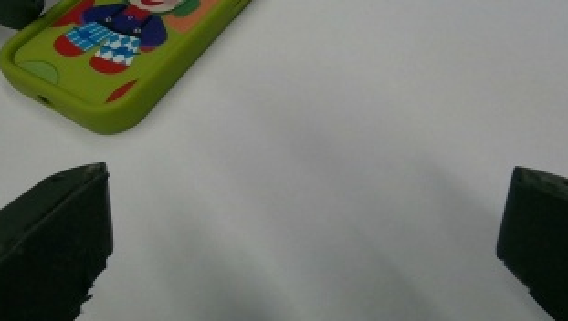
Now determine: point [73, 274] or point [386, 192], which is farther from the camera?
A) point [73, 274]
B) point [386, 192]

B

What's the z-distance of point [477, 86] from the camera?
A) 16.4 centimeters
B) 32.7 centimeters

A

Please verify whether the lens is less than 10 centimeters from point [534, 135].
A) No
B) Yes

A

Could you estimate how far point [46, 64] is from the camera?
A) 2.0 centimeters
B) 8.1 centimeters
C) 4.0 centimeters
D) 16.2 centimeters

D

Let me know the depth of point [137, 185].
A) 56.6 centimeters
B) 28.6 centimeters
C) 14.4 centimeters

C

